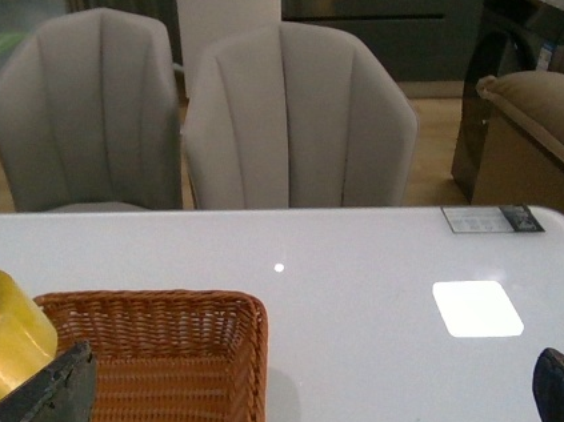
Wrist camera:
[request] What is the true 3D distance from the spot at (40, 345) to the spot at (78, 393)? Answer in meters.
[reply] 0.30 m.
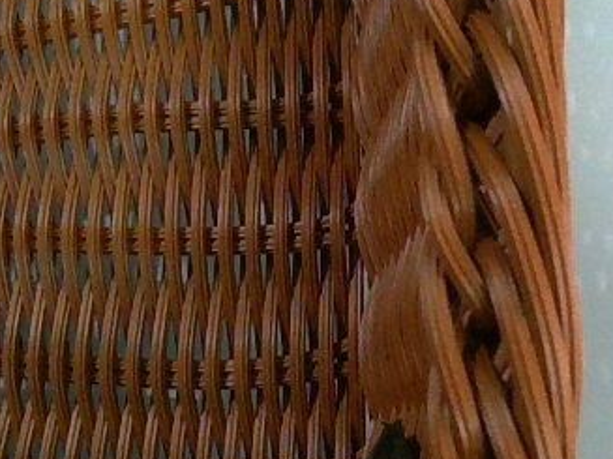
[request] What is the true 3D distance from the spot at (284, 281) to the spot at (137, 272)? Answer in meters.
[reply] 0.03 m.
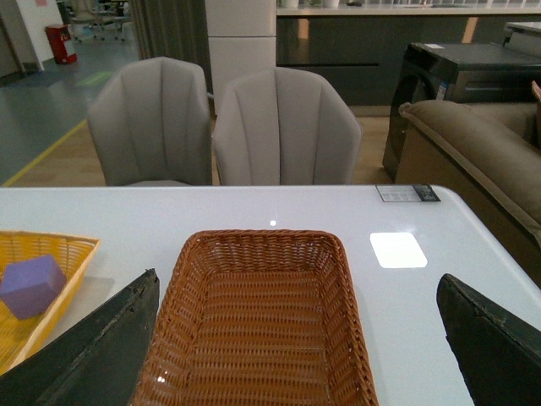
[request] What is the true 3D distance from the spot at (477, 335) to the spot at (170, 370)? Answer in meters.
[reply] 0.39 m.
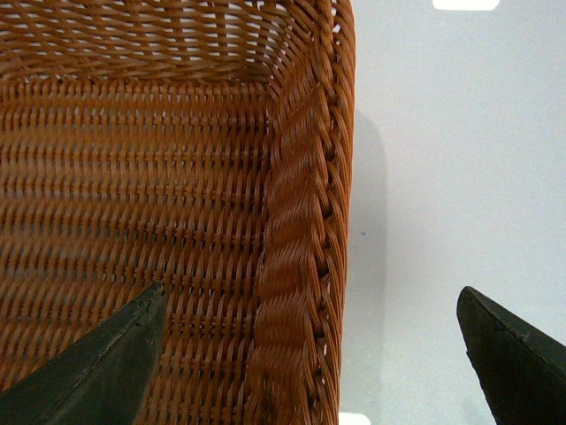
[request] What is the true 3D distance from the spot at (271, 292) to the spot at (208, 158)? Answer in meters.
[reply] 0.08 m.
